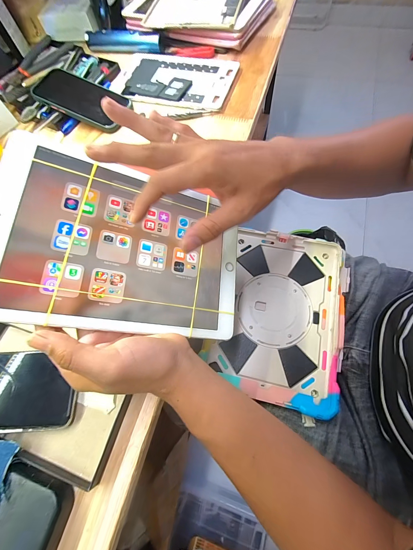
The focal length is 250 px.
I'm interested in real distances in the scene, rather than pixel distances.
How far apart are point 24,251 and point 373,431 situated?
434mm

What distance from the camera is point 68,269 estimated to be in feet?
0.712

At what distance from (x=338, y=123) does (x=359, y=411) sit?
1744 mm

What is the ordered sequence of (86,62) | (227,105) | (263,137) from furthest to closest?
(263,137) → (86,62) → (227,105)

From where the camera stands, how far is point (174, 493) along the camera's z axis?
50.7cm

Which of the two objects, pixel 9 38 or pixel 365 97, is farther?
pixel 365 97

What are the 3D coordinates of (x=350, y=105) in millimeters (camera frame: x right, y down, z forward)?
(850, -1007, 1462)

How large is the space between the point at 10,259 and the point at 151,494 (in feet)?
1.666

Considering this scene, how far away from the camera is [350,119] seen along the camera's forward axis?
4.882 ft

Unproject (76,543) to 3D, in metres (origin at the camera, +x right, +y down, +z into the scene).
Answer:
(-0.106, 0.219, 0.201)

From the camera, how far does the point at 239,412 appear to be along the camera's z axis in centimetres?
21.4

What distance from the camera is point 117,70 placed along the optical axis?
0.443 m

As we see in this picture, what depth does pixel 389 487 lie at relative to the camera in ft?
0.977

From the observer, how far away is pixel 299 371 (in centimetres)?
34.1

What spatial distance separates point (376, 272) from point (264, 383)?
26.1cm

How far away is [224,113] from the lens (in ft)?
1.282

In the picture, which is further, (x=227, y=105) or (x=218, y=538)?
(x=218, y=538)

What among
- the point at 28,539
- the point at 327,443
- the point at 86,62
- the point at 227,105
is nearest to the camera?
the point at 28,539

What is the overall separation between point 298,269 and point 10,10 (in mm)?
698

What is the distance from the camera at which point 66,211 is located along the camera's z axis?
22.6 cm

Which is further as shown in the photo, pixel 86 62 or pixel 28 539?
pixel 86 62

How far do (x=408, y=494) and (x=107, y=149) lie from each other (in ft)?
1.616

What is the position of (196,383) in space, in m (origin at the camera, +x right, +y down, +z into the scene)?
(-0.008, 0.091, 0.207)
